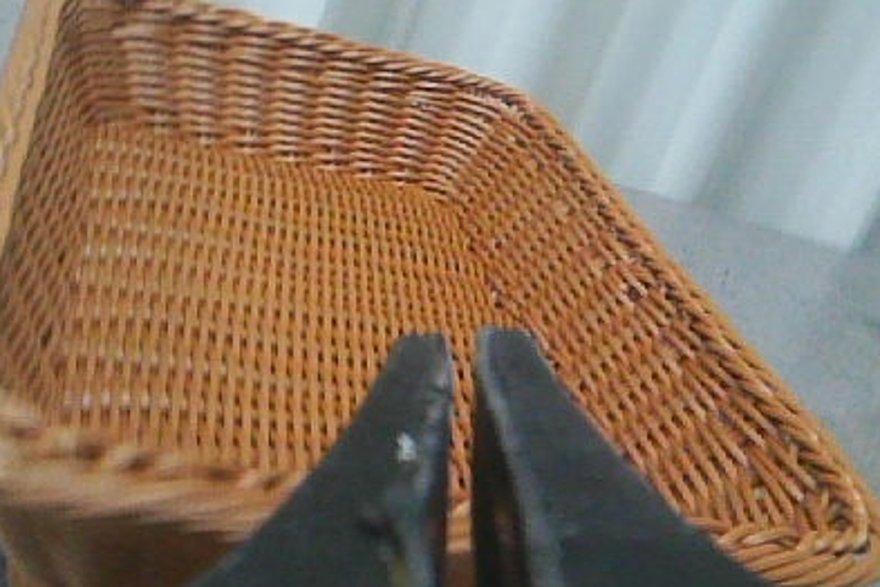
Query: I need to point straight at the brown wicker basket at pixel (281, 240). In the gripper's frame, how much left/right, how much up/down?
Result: 6.5 cm to the left and 11.1 cm down.
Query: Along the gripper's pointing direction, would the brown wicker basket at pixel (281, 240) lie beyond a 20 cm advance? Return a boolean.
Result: True
